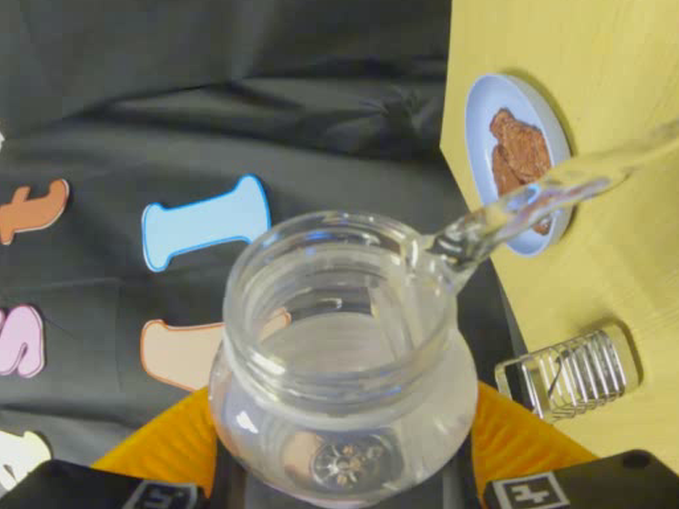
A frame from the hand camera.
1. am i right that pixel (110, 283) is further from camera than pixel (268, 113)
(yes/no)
No
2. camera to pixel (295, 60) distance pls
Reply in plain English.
92.9 cm from the camera.
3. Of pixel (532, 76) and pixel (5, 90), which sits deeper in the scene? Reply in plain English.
Pixel (5, 90) is deeper.
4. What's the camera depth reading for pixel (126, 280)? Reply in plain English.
The depth is 80.6 cm.
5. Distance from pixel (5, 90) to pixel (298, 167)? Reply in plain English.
Close to 108.9 cm.
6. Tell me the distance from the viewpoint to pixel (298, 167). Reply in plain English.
Pixel (298, 167) sits about 83.2 cm away.
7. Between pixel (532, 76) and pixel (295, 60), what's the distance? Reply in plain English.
I get 75.8 cm.
